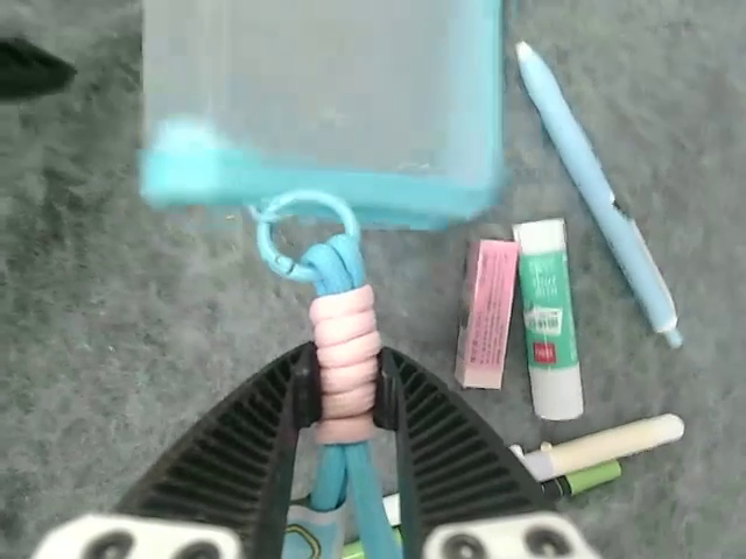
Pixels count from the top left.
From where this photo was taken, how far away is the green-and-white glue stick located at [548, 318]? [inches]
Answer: 8.3 inches.
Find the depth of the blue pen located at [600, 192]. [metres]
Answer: 0.218 metres.
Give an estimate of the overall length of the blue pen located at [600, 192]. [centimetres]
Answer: 14.9 centimetres.
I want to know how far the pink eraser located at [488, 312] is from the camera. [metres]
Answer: 0.207 metres.
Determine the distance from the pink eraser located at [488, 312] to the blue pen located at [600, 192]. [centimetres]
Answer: 7.0 centimetres.
